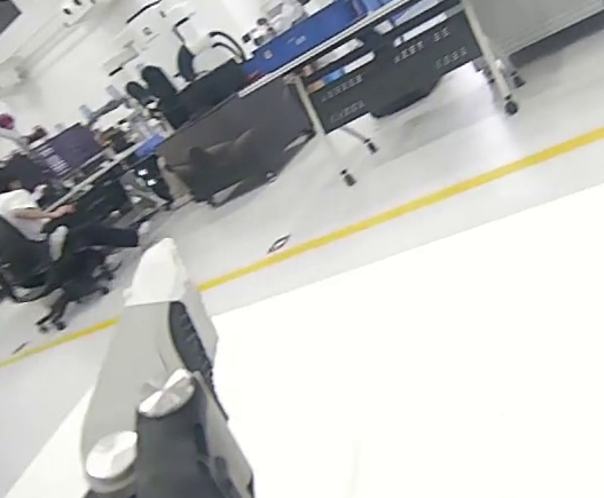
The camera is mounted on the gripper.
From the camera, how far is point 213,0? Tell me briefly.
From where the picture was taken, point 213,0 is about 5.46 m away.
Judging by depth only, is point 211,247 nearer to the viewer than point 62,431?
No
Compare the depth of point 291,389 and point 281,308; which is closer to the camera? Tell me briefly.
Between point 281,308 and point 291,389, the nearer to the camera turns out to be point 291,389.
Of point 470,50 and point 418,131, is the latter farther from the camera?
Yes
